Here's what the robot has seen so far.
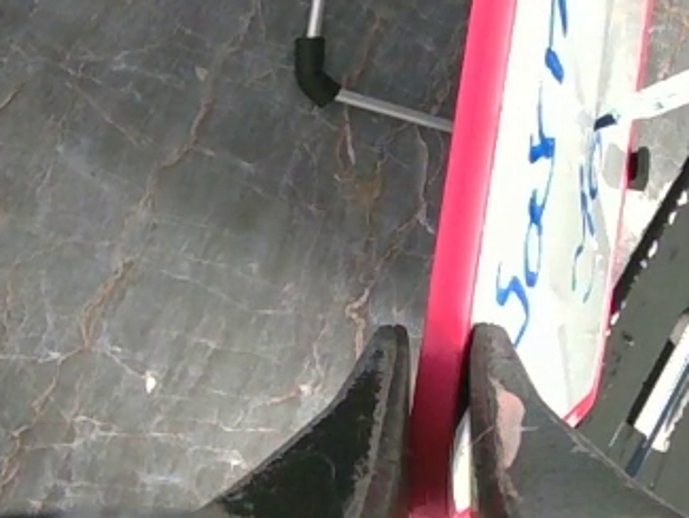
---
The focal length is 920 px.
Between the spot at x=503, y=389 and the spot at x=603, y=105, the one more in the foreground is the spot at x=503, y=389.
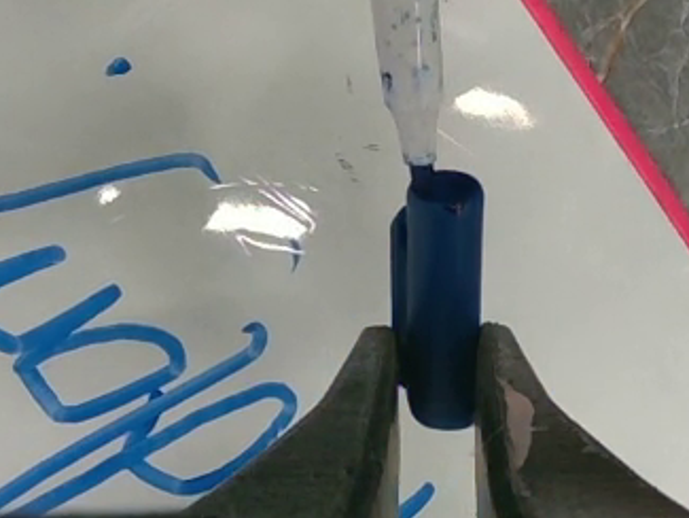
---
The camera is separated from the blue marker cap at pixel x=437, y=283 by 0.129 m.
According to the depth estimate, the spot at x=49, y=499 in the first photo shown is 0.306 m from the camera.
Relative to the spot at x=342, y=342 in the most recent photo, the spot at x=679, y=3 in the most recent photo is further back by 0.042 m.
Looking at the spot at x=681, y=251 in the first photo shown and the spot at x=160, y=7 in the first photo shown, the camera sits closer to the spot at x=160, y=7 in the first photo shown.
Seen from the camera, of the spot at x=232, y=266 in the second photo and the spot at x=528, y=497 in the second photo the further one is the spot at x=232, y=266 in the second photo.
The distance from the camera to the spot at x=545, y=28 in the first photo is 0.154 m.
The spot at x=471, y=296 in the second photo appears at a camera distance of 0.132 m.
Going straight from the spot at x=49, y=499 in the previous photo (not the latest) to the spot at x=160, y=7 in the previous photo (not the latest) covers 0.163 m.
